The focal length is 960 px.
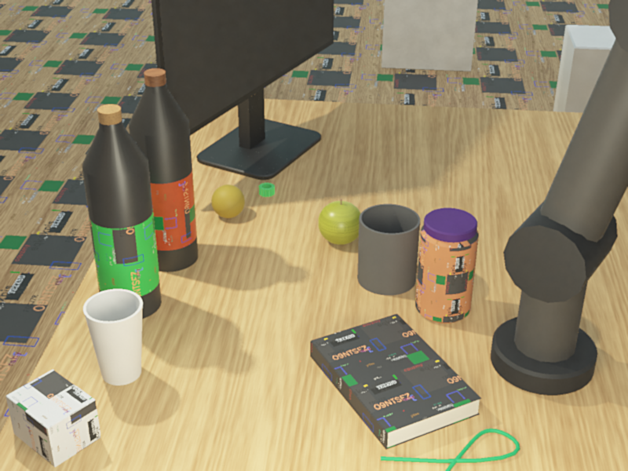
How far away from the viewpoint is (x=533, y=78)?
406.0cm

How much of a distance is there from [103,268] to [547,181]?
0.840 meters

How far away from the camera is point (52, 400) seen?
1.133 m

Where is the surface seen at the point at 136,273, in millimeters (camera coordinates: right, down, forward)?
(-248, 53, 1334)

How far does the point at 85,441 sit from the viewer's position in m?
1.148

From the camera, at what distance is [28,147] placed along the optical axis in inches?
136.84

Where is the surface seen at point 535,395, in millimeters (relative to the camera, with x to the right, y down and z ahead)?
(288, 207, 1240)

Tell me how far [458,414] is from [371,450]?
12.3 centimetres

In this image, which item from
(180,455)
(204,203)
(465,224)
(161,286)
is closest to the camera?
(180,455)

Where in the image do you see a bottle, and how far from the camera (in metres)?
(122,212), 1.279 metres

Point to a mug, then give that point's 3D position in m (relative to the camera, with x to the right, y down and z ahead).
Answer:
(388, 251), at (0.108, 0.023, 1.390)

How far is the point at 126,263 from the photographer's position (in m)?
1.321

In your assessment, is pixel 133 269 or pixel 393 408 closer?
pixel 393 408

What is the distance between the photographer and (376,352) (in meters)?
1.269

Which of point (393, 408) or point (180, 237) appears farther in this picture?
point (180, 237)

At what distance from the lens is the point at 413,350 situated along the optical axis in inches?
50.16

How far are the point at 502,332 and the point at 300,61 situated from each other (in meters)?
0.812

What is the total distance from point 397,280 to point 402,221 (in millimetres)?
97

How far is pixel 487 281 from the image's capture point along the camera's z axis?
1464 millimetres
